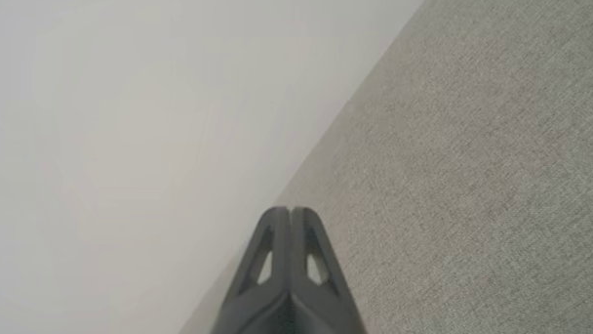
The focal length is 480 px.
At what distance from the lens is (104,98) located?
1.579ft

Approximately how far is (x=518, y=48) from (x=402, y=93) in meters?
0.10

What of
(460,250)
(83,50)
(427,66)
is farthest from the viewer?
(83,50)

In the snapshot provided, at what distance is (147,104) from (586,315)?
43.3 cm

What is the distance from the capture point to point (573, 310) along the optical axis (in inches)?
6.50

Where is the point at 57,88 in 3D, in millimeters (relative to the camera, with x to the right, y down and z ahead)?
(-237, -78, 469)

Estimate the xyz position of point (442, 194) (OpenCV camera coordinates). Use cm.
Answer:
(7.4, 1.4, 24.6)

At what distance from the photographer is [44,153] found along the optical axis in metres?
0.50

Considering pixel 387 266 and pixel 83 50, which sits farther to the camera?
pixel 83 50

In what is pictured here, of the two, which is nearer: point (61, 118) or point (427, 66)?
point (427, 66)

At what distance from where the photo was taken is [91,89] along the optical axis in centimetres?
47.5

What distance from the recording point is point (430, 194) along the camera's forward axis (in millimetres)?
254

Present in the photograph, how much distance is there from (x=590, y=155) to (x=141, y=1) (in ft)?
1.29

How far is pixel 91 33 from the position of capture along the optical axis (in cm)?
44.9

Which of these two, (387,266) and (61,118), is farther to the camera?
(61,118)

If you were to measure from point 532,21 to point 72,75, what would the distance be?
0.40 metres

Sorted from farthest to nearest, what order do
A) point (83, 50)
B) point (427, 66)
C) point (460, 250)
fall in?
point (83, 50) > point (427, 66) > point (460, 250)

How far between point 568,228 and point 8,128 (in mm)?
505

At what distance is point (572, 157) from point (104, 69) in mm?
416

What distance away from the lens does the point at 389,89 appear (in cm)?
35.9

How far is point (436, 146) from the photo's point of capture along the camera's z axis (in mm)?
268

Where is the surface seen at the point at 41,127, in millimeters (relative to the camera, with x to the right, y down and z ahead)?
(-262, -41, 486)

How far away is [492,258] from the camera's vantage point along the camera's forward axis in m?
0.20
